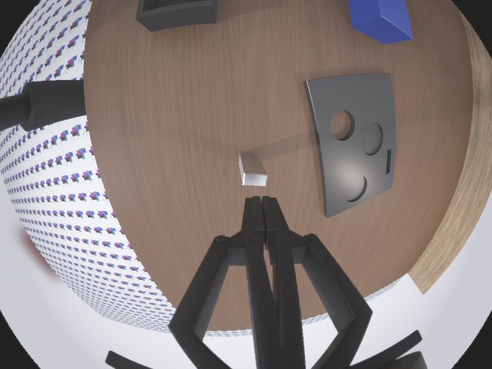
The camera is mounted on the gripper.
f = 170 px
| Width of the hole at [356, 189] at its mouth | 46 millimeters |
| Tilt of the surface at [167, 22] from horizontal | 90° |
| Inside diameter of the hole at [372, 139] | 48 millimeters |
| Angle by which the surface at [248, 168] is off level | 90° |
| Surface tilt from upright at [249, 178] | 89° |
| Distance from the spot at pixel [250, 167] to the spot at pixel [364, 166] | 176 millimeters |
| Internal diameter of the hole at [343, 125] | 39 millimeters |
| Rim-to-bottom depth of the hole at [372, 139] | 5 millimeters |
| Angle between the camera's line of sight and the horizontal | 63° |
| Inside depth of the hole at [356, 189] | 4 millimeters |
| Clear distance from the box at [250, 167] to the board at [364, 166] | 76 millimeters |
